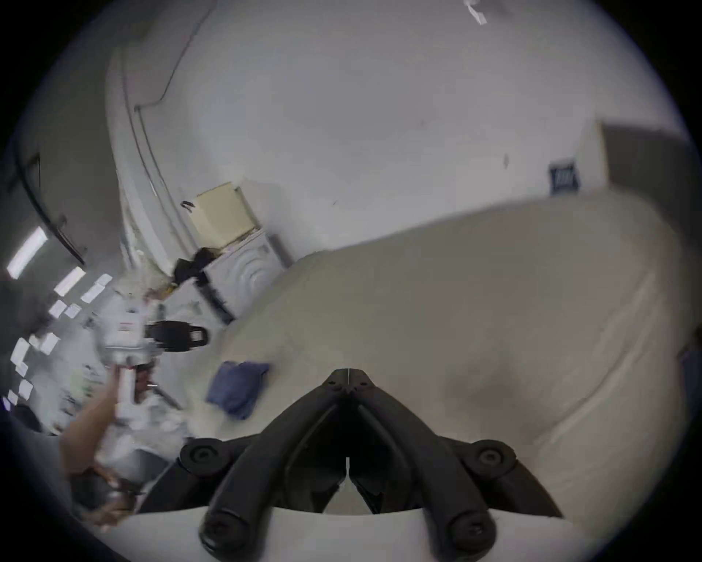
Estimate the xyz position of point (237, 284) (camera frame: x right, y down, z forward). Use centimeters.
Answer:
(-73.2, 2.2, 121.7)

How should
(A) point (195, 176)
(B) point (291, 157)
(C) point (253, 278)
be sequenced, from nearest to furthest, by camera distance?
(B) point (291, 157) < (C) point (253, 278) < (A) point (195, 176)

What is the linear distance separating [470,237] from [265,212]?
4.765 ft

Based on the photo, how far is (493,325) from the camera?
0.335m

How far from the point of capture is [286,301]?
2.992ft

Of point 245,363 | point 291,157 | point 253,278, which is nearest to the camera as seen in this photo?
point 245,363

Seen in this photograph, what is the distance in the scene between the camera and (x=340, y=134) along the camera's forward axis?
95.1 centimetres

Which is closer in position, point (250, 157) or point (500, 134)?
point (500, 134)

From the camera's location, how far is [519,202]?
72.8cm

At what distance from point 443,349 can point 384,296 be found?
0.270m

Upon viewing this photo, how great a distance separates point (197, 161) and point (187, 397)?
208.9 cm

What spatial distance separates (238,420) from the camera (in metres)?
0.392

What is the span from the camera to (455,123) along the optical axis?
692 mm

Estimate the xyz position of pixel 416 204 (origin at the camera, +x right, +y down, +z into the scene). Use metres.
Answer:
(0.343, -0.406, 1.013)

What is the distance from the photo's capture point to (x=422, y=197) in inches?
38.41

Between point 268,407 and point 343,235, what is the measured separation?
3.632 feet

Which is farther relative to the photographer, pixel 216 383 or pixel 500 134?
pixel 500 134

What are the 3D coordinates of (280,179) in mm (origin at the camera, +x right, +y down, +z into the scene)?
(-489, -706, 1277)

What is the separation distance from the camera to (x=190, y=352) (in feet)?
2.906

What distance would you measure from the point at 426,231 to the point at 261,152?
1.233 m

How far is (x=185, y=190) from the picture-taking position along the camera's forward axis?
1.586m

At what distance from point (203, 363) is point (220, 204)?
1147 millimetres

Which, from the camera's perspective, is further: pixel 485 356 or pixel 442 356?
pixel 442 356
